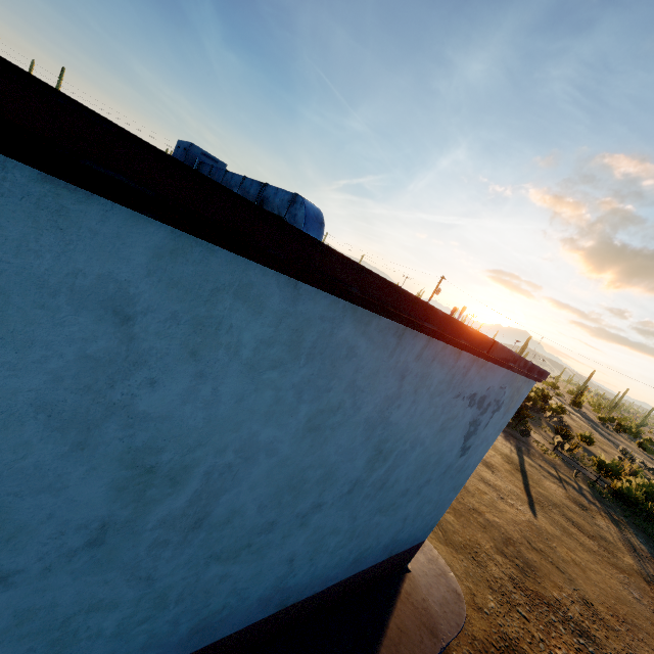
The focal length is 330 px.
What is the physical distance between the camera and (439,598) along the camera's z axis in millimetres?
6723

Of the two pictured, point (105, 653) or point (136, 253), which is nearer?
point (136, 253)

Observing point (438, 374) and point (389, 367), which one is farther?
point (438, 374)

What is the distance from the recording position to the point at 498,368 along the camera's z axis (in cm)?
469

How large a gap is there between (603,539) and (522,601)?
9977mm

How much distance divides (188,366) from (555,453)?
2809 centimetres

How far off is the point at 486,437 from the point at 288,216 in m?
5.22

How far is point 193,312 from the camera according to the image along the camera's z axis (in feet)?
5.66

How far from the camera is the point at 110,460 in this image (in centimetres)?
185

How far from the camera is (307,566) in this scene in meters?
4.06

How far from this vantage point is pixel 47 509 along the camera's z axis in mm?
1766

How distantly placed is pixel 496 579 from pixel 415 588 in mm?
2982

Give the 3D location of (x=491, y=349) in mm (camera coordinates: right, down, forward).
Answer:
(2001, 281, 3990)

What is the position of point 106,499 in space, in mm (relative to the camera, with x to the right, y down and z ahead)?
(-1313, 1026, 1949)

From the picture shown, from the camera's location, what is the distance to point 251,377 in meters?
2.16

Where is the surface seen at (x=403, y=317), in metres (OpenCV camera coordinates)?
(0.63, -0.08, 2.71)

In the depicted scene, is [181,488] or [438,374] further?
[438,374]

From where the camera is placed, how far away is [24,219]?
120cm

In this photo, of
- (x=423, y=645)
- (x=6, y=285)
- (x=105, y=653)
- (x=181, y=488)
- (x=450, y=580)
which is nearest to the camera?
(x=6, y=285)

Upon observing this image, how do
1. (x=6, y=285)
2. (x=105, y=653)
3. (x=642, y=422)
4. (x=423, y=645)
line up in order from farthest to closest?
1. (x=642, y=422)
2. (x=423, y=645)
3. (x=105, y=653)
4. (x=6, y=285)

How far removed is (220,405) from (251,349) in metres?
0.42

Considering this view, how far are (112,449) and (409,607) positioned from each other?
271 inches

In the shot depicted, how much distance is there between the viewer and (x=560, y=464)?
2231 centimetres
